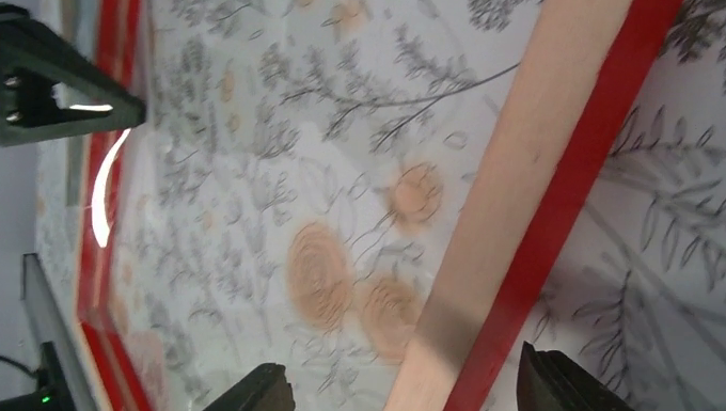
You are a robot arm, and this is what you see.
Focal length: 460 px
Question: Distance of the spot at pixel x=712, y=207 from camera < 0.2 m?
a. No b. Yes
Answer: b

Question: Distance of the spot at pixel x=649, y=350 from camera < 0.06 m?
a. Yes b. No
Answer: b

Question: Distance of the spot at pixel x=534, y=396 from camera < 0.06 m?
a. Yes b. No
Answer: b

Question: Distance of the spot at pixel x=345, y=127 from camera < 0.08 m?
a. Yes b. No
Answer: b

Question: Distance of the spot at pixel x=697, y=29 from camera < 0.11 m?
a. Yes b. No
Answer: a

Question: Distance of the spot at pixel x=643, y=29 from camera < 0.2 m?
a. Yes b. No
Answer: a

